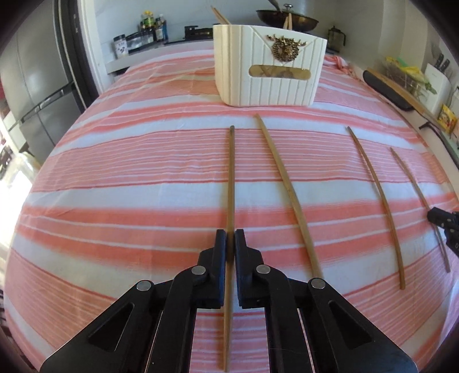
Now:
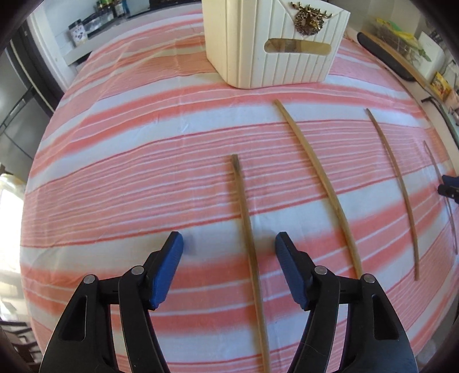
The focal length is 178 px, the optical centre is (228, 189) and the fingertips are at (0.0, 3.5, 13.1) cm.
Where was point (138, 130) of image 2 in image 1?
[149, 124]
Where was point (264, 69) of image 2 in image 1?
[250, 90]
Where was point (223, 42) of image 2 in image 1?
[221, 69]
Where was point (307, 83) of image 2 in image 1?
[291, 106]
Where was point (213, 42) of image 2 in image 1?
[218, 70]
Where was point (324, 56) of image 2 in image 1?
[305, 81]
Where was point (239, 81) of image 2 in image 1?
[230, 100]
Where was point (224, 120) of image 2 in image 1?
[210, 124]
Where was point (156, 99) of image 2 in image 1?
[168, 107]
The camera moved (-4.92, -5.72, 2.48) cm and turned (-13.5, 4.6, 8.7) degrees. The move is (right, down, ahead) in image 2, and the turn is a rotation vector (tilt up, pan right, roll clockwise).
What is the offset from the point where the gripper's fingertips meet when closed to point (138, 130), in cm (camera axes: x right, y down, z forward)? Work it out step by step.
Match in image 1: (149, 124)
Lens distortion: too large to triangulate
Estimated depth: about 15.5 cm
Right of the camera: about -9.0 cm
Down from the camera: about -5.9 cm
Offset = (right, down, depth) - fingertips = (-9.0, -5.9, 15.5) - (0.0, 3.5, 13.1) = (-9.0, -9.4, 2.4) cm
Between the fingers? no
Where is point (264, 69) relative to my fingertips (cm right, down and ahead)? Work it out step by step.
Match in image 1: (250, 90)
Lens distortion: too large to triangulate
Estimated depth: about 15.6 cm
Right of the camera: about 3.9 cm
Down from the camera: about -12.9 cm
Offset = (right, down, depth) - fingertips = (3.9, -12.9, 15.6) - (0.0, 3.5, 13.1) = (3.9, -16.4, 2.5) cm
Between the fingers? no
